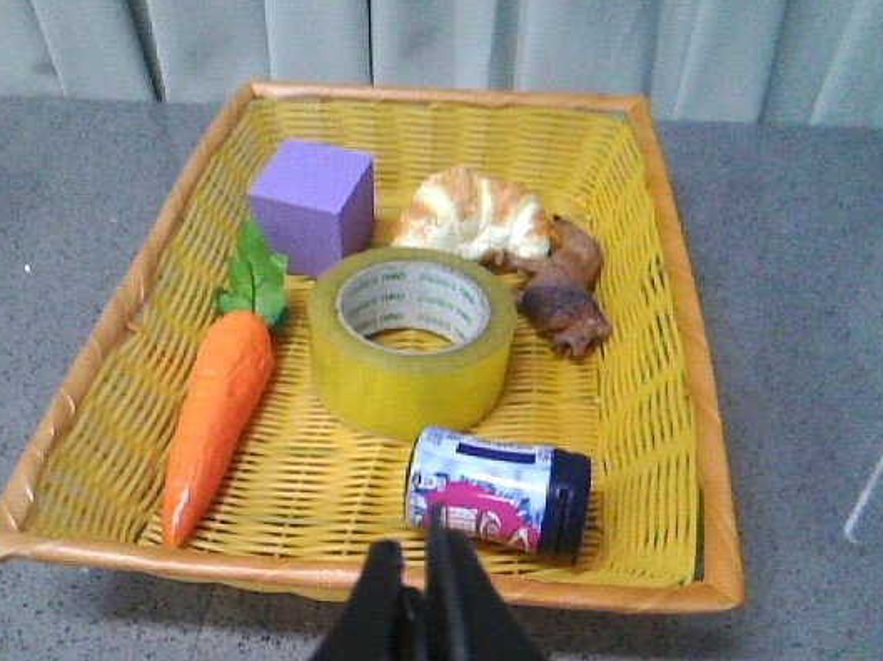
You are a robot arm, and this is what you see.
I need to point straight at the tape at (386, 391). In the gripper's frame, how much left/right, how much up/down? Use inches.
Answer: 0.6 in to the left; 3.1 in down
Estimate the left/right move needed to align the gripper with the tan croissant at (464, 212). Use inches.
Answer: 1.2 in to the right
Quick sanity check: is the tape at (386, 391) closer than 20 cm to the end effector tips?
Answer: No
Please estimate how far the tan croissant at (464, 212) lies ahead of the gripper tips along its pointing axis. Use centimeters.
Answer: Approximately 40.4 cm
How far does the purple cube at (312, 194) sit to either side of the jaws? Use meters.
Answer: 0.061 m to the left
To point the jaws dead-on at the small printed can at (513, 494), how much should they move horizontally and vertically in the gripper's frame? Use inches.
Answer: 1.6 in to the right; 3.9 in down
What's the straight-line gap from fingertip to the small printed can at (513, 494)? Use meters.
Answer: Approximately 0.236 m
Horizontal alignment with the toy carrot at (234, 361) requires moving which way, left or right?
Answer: Left
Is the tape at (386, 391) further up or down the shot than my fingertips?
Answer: Up
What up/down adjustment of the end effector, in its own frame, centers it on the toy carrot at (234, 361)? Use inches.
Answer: 2.8 in down
